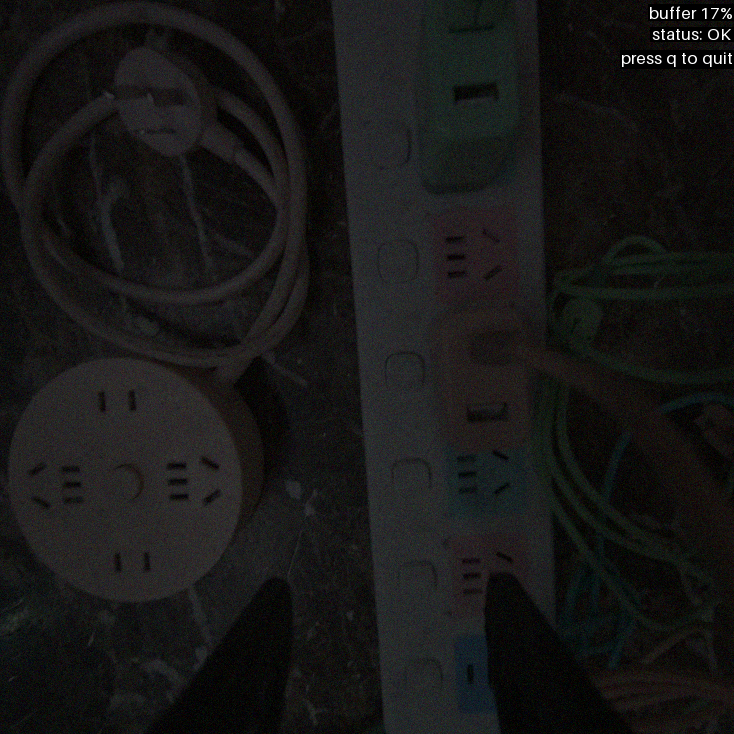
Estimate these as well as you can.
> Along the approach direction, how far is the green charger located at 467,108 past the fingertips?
Around 2.8 inches to go.
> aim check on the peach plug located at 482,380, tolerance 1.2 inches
no
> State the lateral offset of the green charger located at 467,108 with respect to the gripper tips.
From here, 0.9 inches to the right.
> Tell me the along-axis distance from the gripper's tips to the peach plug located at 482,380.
Looks like 1.7 inches.
